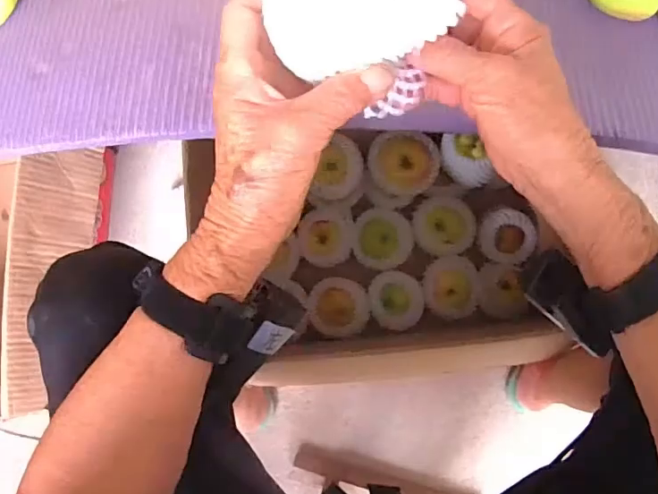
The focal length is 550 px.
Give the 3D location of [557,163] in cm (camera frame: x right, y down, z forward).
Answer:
(10.6, -4.1, 24.0)

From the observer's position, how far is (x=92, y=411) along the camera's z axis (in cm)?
26.2

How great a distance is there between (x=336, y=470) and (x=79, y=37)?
616 mm

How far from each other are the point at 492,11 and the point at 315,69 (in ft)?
0.318

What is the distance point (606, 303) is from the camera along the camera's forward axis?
275 mm

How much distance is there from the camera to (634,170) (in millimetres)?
764

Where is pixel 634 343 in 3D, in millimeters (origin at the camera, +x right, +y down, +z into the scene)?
(163, 47, 256)

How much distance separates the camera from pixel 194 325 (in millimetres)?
272

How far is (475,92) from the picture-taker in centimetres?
24.9

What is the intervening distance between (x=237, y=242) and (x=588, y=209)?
6.73 inches

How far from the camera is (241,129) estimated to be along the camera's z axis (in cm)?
25.7

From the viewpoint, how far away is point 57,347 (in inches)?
12.04

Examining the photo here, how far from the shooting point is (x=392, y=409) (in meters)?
0.725

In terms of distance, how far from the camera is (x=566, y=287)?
28.4 centimetres

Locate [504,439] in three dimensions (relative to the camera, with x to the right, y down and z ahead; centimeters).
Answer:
(25.2, 26.5, 71.4)

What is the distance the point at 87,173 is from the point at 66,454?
469 mm
